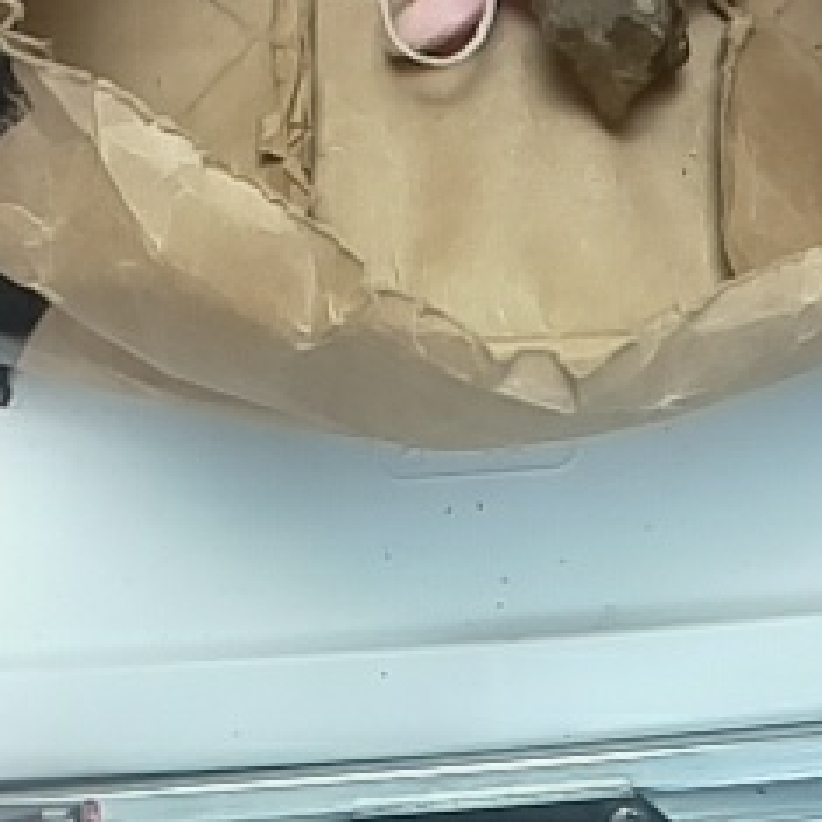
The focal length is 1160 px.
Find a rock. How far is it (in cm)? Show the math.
Position in the image: (610, 29)
Opposite edges: (561, 66), (683, 5)
Span in the image = √((683 − 561)² + (66 − 5)²) = 136 px
True span ≈ 3.0 cm
Depth = focal length × true span ÷ span in the image = 1160 × 3.0 ÷ 136 = 25.6 cm
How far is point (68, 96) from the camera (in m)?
0.162
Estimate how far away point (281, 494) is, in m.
0.283
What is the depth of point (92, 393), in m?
0.286
